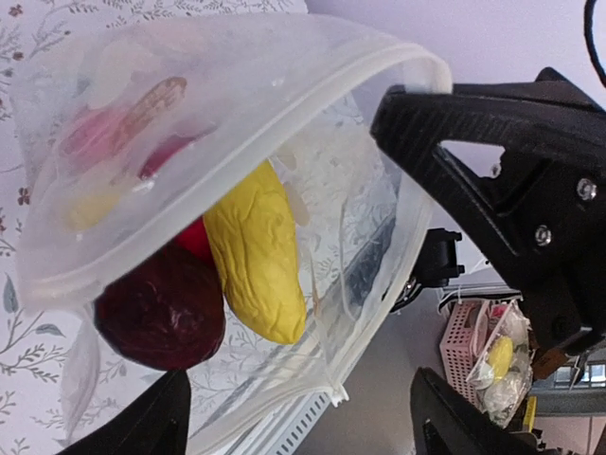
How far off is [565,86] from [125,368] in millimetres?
347

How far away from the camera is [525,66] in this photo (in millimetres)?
408

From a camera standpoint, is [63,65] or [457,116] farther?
[63,65]

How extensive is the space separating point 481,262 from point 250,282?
376 mm

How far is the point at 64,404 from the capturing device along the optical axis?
19.5cm

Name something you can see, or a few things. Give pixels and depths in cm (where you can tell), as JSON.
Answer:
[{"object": "dark maroon fruit", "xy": [161, 308], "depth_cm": 12.9}, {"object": "zipper", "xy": [379, 57]}, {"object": "red fruit", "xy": [194, 245], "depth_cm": 14.9}, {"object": "long yellow fruit", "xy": [257, 251], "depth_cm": 14.5}]

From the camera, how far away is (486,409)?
0.637 meters

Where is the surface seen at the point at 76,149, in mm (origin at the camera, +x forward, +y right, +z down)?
(238, -202, -67)

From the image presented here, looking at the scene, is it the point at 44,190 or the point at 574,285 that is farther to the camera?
the point at 44,190

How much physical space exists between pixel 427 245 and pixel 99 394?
1.432 feet

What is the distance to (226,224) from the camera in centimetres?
14.4

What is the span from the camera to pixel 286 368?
0.370 metres

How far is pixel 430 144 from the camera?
7.6cm

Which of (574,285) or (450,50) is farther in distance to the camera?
(450,50)

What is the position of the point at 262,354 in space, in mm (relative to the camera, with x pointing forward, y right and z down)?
(351, -43, 151)

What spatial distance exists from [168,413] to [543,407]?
14.112ft

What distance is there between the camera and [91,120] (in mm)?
250

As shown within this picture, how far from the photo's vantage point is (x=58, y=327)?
208 millimetres
